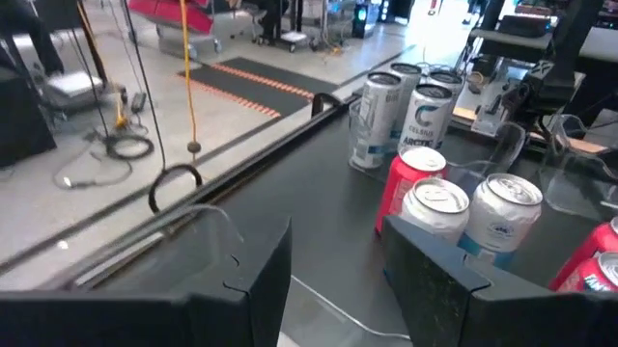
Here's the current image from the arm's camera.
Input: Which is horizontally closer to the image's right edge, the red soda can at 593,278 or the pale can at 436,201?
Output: The red soda can
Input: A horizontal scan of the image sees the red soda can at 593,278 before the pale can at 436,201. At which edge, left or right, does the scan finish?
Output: Left
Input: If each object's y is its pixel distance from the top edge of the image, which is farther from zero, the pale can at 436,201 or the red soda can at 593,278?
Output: The red soda can
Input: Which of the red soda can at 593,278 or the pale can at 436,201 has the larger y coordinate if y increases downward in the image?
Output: The red soda can
